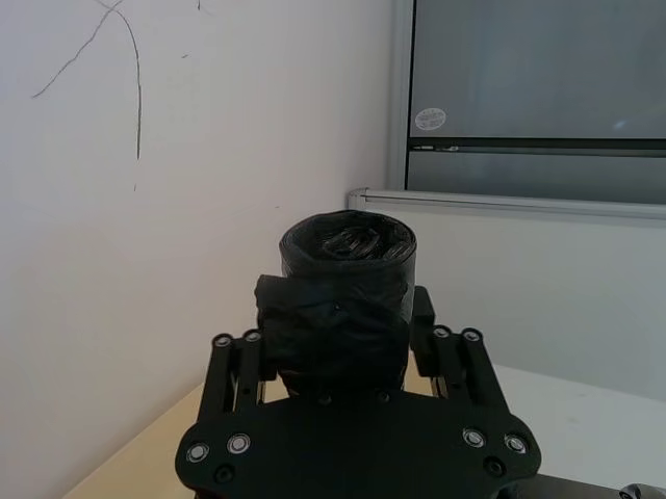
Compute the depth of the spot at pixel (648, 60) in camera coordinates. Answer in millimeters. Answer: Approx. 776 mm
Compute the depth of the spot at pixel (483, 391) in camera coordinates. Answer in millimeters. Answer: Approx. 131 mm
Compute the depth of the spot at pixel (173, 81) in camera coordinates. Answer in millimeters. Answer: Approx. 317 mm
